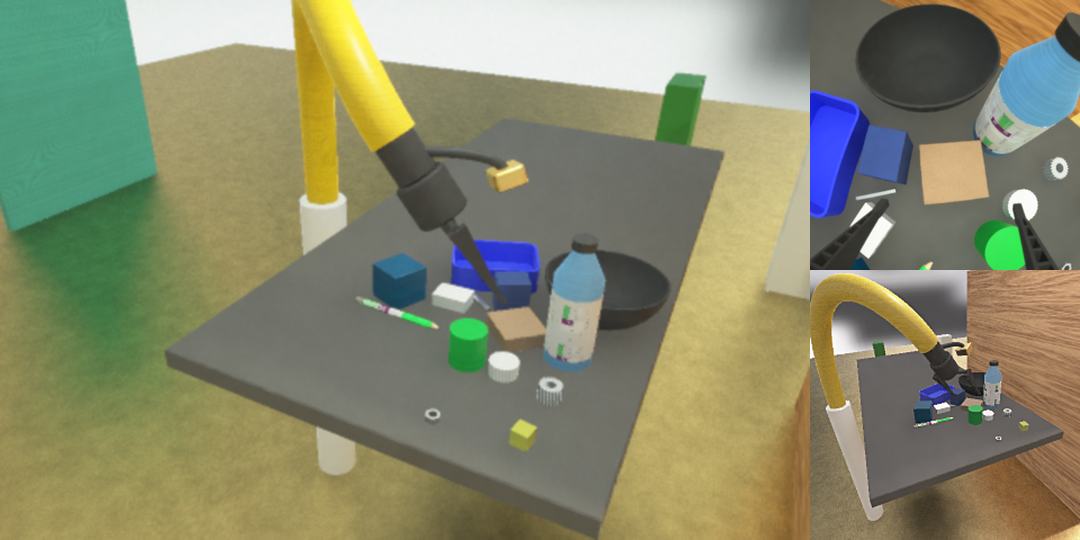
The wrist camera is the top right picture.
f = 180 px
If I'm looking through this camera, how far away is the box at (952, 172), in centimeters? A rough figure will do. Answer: Approx. 19 centimeters
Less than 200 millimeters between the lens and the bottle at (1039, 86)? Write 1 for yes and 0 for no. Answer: 1
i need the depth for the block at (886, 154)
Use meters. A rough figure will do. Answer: Approx. 0.16 meters
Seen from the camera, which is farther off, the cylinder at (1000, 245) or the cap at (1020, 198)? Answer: The cap
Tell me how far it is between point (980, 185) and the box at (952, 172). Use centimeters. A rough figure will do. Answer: Approx. 3 centimeters
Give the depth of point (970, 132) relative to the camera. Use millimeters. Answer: Approx. 227 millimeters
